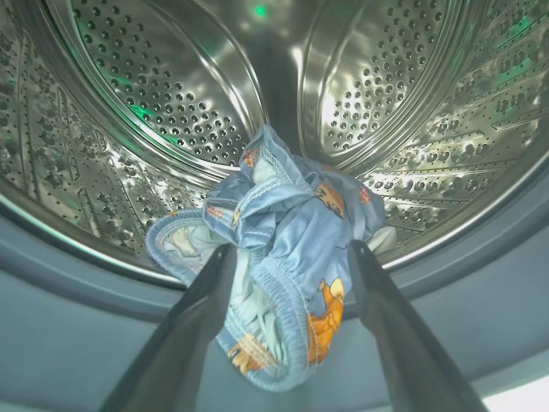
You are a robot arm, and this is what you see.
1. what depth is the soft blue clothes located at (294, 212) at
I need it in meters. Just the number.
0.163
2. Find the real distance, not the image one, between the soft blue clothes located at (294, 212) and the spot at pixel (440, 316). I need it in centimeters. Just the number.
9.4
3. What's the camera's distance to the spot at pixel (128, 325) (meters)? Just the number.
0.149
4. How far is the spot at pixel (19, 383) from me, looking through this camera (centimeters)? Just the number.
10.5
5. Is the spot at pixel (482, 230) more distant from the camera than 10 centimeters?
yes
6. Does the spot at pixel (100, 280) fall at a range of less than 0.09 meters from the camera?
no
